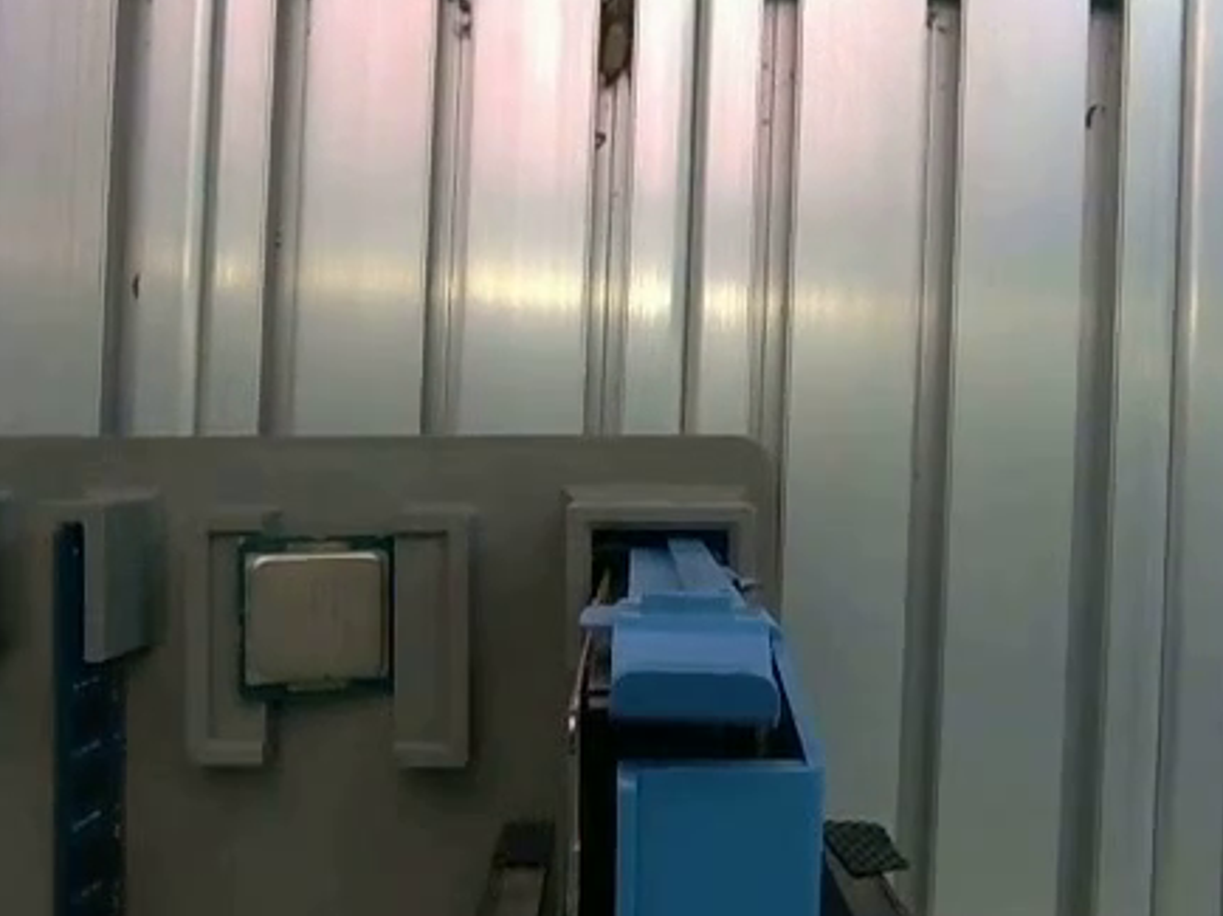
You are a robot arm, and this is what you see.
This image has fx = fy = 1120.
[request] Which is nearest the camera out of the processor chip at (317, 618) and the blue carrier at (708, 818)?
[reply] the blue carrier
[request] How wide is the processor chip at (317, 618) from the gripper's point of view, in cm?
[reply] about 3.2 centimeters
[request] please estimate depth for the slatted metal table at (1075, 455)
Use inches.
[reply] about 10.8 inches
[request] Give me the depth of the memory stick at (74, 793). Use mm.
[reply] about 245 millimeters
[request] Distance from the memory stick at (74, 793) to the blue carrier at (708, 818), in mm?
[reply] about 189 millimeters
